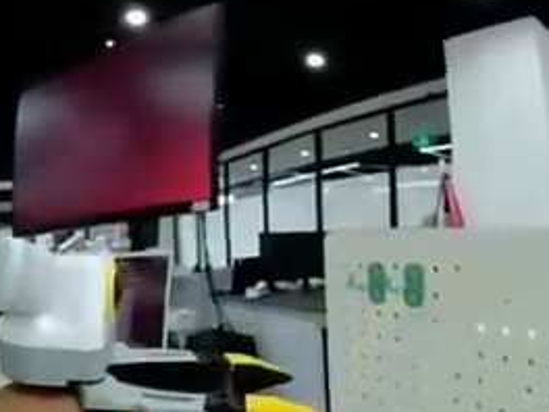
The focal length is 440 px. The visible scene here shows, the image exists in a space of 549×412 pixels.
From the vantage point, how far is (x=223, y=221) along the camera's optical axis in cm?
557.0

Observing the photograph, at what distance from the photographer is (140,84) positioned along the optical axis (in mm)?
751

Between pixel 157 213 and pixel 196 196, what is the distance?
91 mm

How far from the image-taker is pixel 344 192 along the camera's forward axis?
474.4 cm

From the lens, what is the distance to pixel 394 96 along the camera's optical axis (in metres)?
4.178

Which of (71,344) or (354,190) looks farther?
(354,190)

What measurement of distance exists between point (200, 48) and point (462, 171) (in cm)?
243.4

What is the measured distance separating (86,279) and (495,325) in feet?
1.059

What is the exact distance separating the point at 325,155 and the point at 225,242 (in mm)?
1659

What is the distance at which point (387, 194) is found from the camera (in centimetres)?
422.8

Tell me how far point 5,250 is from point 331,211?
15.613ft

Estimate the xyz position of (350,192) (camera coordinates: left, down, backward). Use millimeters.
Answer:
(-807, -150, -4676)

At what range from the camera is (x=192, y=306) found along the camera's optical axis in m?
4.732

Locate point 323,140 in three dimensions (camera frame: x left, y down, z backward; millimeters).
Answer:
(-547, -765, -5052)

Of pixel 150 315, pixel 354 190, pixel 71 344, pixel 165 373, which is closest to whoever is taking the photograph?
pixel 71 344

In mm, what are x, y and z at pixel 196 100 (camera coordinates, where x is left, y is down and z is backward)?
(127, -169, -684)

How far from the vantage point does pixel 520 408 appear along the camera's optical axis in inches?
12.02

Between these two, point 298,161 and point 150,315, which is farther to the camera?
point 298,161

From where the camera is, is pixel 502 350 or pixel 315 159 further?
pixel 315 159

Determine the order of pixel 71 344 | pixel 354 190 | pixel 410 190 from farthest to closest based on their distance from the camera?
pixel 354 190
pixel 410 190
pixel 71 344

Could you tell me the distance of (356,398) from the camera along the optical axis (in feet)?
1.569

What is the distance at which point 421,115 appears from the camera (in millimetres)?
3959

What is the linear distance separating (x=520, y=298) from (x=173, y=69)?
63.0 centimetres
